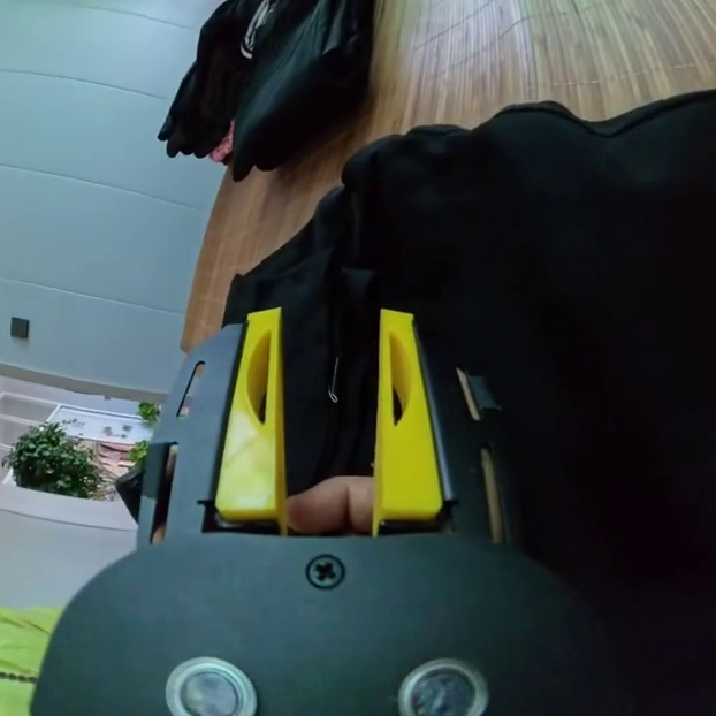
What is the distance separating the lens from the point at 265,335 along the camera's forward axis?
0.326ft

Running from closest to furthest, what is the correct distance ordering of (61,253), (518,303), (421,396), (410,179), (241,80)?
(421,396) < (518,303) < (410,179) < (241,80) < (61,253)

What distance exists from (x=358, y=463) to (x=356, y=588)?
0.555 ft

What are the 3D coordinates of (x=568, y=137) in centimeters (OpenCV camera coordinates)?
(9.0, -8.9, 9.9)

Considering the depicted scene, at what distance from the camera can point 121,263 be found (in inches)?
51.46

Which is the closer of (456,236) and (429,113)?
(456,236)

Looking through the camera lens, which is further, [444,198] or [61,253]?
[61,253]

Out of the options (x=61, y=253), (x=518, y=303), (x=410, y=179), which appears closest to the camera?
(x=518, y=303)

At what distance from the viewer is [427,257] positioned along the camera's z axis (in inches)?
6.73

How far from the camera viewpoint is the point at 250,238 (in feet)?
1.892

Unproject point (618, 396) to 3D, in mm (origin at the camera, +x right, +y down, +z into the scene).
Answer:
(91, 15, 92)

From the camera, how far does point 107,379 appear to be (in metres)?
1.393

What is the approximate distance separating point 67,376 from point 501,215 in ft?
6.421

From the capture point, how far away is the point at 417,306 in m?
0.181

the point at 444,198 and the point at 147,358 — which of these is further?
the point at 147,358

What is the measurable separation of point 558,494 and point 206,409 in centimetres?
12.7

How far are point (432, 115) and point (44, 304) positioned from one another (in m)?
1.888

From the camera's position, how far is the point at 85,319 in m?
1.269

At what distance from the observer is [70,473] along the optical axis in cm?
169.8

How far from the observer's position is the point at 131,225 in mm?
1285

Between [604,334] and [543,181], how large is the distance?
67mm

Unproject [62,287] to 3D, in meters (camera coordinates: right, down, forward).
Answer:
(-1.481, -0.327, 1.167)

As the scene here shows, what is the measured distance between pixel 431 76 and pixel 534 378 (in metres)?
0.265
